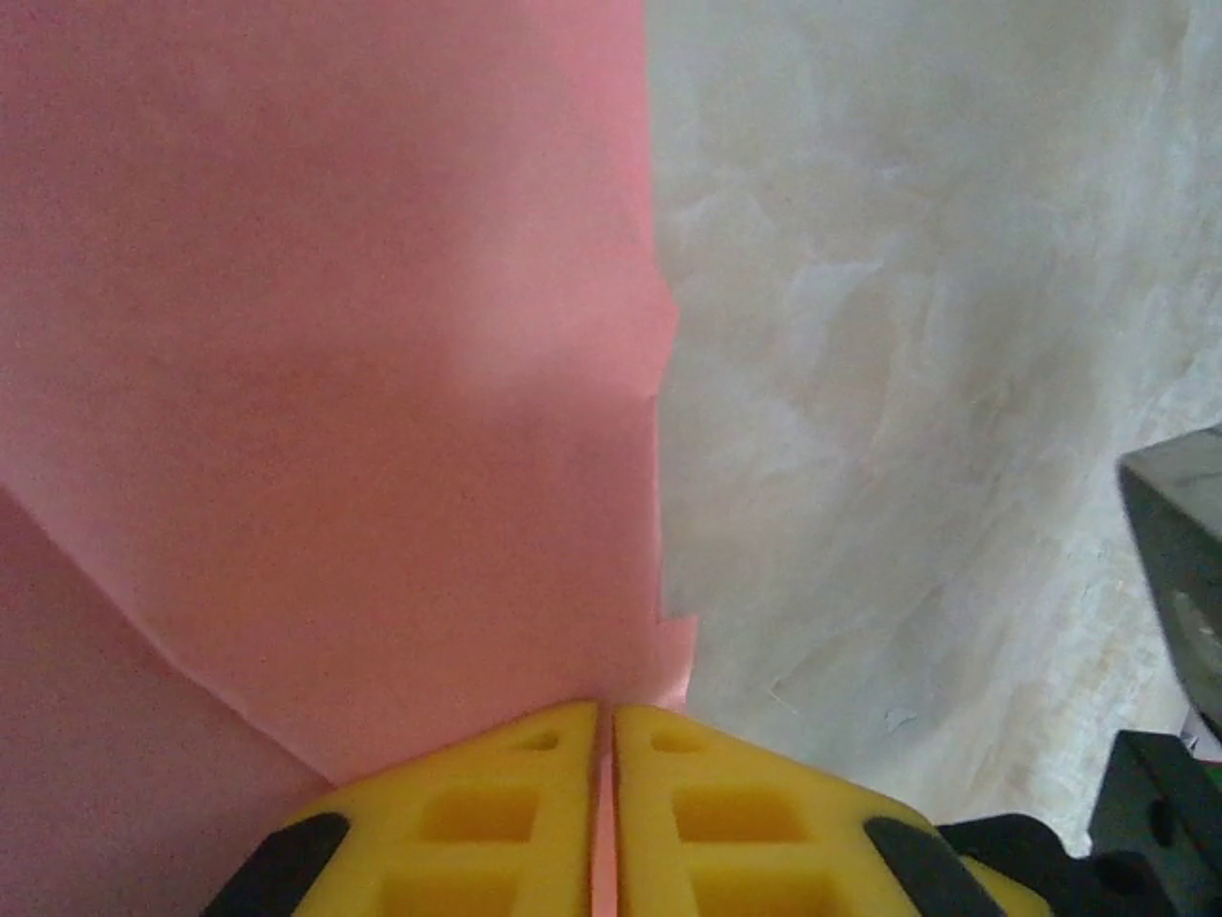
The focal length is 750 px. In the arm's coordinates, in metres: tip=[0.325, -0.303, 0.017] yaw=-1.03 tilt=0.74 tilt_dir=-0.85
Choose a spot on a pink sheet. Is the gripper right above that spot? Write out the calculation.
Pink sheet: at (337, 316)
Where the gripper would land: (592, 729)
Error right in the image ≈ -0.028 m
Error up in the image ≈ 0.054 m
Image right, in the arm's axes = (cos(yaw), sin(yaw)) = (cos(-1.03), sin(-1.03)) = (0.515, -0.857)
Image up, in the arm's axes = (-sin(yaw), cos(yaw)) = (0.857, 0.515)
Move = error right · image right + error up · image up = -0.028 · (0.515, -0.857) + 0.054 · (0.857, 0.515) = (0.032, 0.052) m
Target = tip + move = (0.325, -0.303) + (0.032, 0.052) = (0.357, -0.251) m
Length of the move = √(0.032² + 0.052²) = 0.061 m
Lined up (within 0.02 m)? 0.061 ≥ 0.02, so no
